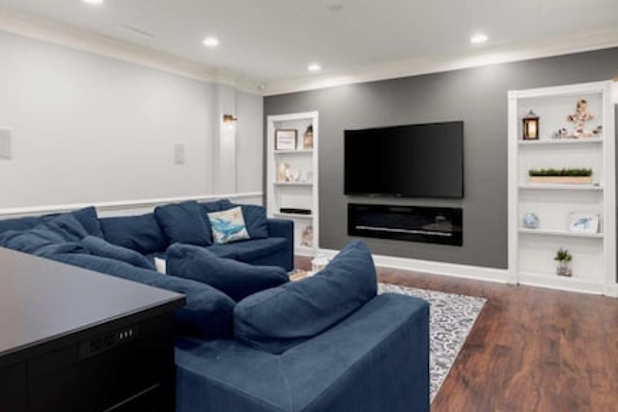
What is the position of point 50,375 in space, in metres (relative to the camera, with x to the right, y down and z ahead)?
(-0.61, 0.40, 0.99)

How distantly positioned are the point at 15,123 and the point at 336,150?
3.82 m

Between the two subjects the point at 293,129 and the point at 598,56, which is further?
the point at 293,129

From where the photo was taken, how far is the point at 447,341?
10.6 feet

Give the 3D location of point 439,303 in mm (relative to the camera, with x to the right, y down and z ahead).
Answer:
(1233, 922, 4091)

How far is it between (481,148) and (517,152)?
14.8 inches

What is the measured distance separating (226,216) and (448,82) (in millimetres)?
3116

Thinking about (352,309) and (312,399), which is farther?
(352,309)

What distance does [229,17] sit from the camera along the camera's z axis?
12.5 ft

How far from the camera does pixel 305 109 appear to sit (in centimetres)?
624

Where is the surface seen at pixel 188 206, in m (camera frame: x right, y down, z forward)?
(-1.38, 0.00, 4.74)

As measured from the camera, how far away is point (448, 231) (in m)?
5.21

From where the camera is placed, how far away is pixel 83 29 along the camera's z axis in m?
4.06

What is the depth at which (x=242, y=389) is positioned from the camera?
3.74 feet

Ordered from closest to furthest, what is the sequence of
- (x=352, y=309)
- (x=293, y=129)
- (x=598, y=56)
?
(x=352, y=309) → (x=598, y=56) → (x=293, y=129)

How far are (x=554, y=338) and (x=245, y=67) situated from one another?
4579 millimetres

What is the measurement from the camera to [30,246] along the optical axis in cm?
216

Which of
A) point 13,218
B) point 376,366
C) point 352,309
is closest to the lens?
point 376,366

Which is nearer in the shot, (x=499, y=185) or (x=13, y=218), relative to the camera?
(x=13, y=218)

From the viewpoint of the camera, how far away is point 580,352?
10.2 feet

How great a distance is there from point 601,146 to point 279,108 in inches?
163

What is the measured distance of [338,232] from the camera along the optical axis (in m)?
6.05

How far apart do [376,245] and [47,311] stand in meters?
4.86
